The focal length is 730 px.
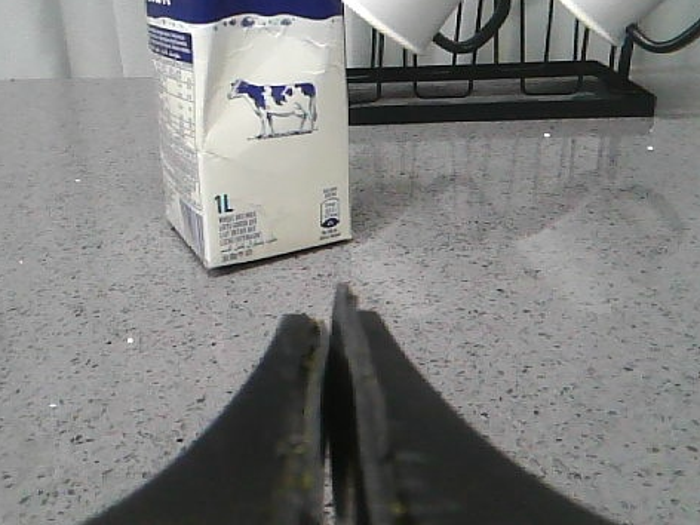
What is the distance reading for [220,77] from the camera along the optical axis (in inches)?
11.61

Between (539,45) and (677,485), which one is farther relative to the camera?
(539,45)

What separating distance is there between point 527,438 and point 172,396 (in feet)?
0.39

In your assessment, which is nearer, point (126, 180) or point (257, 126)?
point (257, 126)

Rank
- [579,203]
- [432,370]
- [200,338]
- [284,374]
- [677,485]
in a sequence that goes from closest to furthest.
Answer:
[284,374], [677,485], [432,370], [200,338], [579,203]

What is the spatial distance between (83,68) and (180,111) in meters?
0.45

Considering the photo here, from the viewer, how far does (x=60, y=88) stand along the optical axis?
2.191ft

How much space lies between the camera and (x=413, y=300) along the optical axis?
31.2 cm

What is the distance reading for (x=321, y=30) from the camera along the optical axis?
302mm

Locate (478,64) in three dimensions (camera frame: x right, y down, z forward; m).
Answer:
(0.115, -0.177, 0.643)

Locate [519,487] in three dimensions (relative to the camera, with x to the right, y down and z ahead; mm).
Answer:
(16, 21, 72)

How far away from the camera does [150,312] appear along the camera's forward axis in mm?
308

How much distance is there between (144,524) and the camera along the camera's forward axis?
0.06m

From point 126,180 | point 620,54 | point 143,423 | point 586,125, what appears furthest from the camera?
point 620,54

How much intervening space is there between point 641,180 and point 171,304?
0.928ft

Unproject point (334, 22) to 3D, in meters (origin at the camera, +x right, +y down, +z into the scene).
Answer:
(-0.007, -0.102, 0.303)

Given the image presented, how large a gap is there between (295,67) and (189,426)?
0.500 feet

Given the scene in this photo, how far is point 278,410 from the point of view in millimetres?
88

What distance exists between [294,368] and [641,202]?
0.35m

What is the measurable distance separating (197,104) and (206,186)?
3.6 cm

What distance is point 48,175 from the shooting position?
1.508 feet

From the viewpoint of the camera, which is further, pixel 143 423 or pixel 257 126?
pixel 257 126

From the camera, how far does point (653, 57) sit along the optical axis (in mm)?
723
